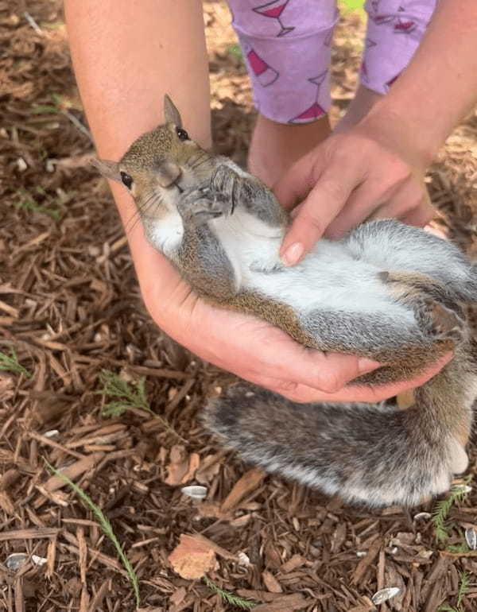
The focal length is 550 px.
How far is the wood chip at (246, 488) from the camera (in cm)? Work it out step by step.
Edges: (260, 469), (222, 512)
Real size ≈ 2.9 cm
Size in pixels = √((260 − 222)² + (512 − 469)²) = 57 px
Depth = focal length × real size ÷ size in pixels = 550 × 2.9 ÷ 57 = 28.0 cm
